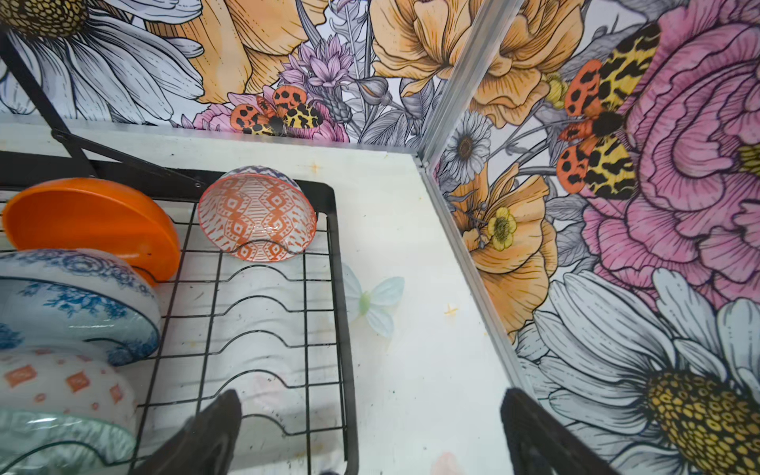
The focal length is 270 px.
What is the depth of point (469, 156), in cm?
49.6
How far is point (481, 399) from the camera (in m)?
0.317
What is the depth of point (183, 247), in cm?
29.8
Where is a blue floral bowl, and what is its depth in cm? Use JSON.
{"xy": [85, 314], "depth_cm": 23.6}
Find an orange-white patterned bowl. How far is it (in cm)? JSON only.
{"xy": [254, 205], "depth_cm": 32.3}
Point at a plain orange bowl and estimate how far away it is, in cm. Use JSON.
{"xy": [69, 213], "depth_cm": 23.7}
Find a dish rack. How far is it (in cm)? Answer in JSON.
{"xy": [254, 330], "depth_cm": 27.2}
